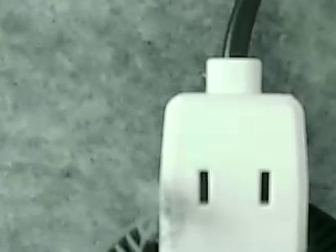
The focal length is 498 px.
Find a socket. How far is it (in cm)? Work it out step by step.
Location: (233, 156)
Opposite edges: (159, 197), (306, 197)
Span in the image = 306 - 159 = 147 px
True span ~ 2.9 cm
Depth = focal length * true span / span in the image = 498 * 2.9 / 147 = 9.8 cm
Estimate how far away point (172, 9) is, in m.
0.113
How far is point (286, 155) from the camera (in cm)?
9.5
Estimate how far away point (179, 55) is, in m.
0.116
